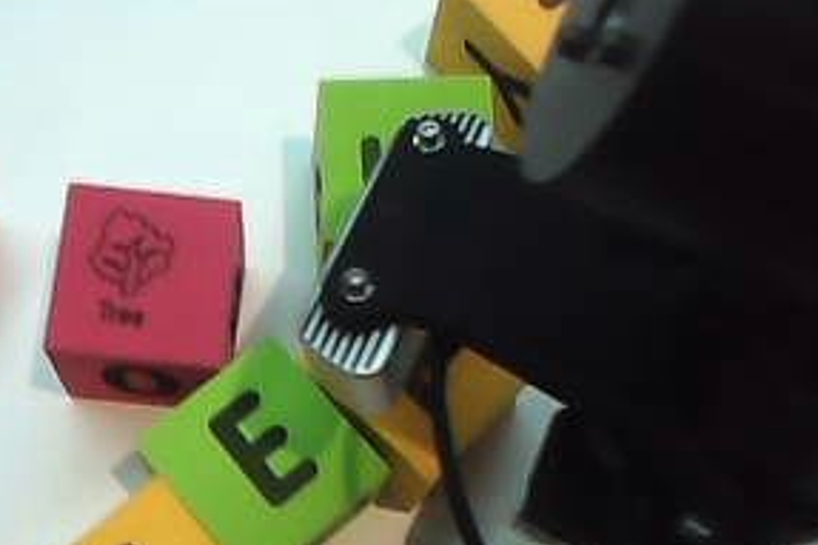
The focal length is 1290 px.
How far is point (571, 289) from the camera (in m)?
0.28
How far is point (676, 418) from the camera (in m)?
0.27
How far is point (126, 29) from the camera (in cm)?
43.9
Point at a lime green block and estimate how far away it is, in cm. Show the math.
Position in the image: (257, 452)
Opposite edges: (203, 387), (326, 533)
Size in the image = √((326 - 203)² + (533 - 387)²) = 191 px
Physical size ≈ 5.2 cm
Distance from the camera = focal length × physical size / size in the image = 1290 × 5.2 / 191 = 35.1 cm
